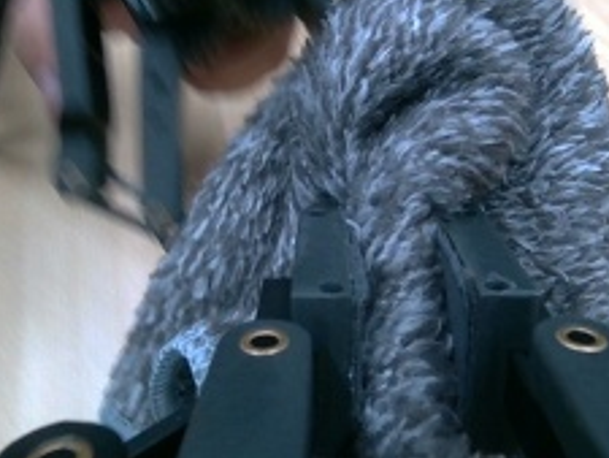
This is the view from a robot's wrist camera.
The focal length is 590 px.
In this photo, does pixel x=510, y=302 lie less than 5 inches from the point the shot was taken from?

yes

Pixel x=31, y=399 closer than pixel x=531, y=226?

no

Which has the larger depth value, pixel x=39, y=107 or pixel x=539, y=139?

pixel x=39, y=107

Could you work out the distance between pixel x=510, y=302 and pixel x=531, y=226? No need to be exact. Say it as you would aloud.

one inch

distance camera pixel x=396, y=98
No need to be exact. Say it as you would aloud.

four inches

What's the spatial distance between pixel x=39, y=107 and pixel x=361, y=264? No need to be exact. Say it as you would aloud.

eleven inches

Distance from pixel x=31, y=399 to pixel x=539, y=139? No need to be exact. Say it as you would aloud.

eight inches

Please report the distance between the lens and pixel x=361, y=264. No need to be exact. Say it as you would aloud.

four inches

